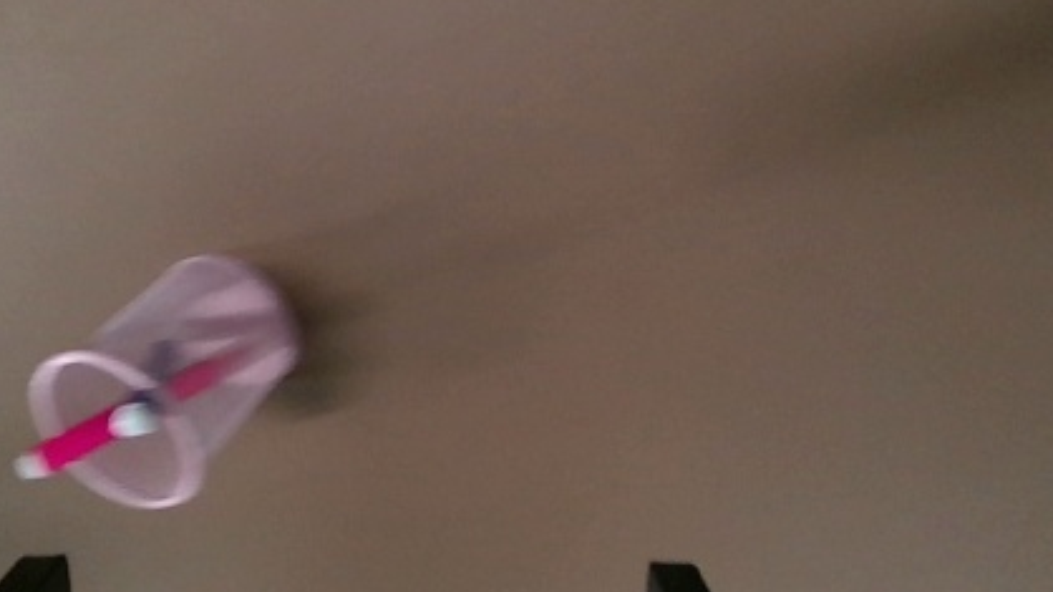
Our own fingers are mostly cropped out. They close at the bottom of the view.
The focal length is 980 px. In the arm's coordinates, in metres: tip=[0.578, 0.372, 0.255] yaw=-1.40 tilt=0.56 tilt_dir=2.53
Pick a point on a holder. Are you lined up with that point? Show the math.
Holder: pixel (182, 379)
Going straight down, the gripper lands at: (668, 90)
Gap right in the image ~ -0.199 m
Gap up in the image ~ -0.148 m
Image right, in the arm's axes = (cos(yaw), sin(yaw)) = (cos(-1.40), sin(-1.40)) = (0.170, -0.985)
Image up, in the arm's axes = (-sin(yaw), cos(yaw)) = (0.985, 0.170)
Move = gap right * image right + gap up * image up = -0.199 * (0.170, -0.985) + (-0.148) * (0.985, 0.170) = (-0.180, 0.171) m
New position = tip + move = (0.578, 0.372) + (-0.180, 0.171) = (0.398, 0.543) m
Distance to move = sqrt((-0.180)**2 + 0.171**2) = 0.248 m
Lined up (within 0.02 m)? 0.248 >= 0.02, so no
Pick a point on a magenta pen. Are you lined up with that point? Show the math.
Magenta pen: pixel (104, 434)
Going straight down, the gripper lands at: (668, 90)
Gap right in the image ~ -0.235 m
Gap up in the image ~ -0.179 m
Image right, in the arm's axes = (cos(yaw), sin(yaw)) = (cos(-1.40), sin(-1.40)) = (0.170, -0.985)
Image up, in the arm's axes = (-sin(yaw), cos(yaw)) = (0.985, 0.170)
Move = gap right * image right + gap up * image up = -0.235 * (0.170, -0.985) + (-0.179) * (0.985, 0.170) = (-0.216, 0.201) m
New position = tip + move = (0.578, 0.372) + (-0.216, 0.201) = (0.362, 0.573) m
Distance to move = sqrt((-0.216)**2 + 0.201**2) = 0.295 m
Lined up (within 0.02 m)? 0.295 >= 0.02, so no
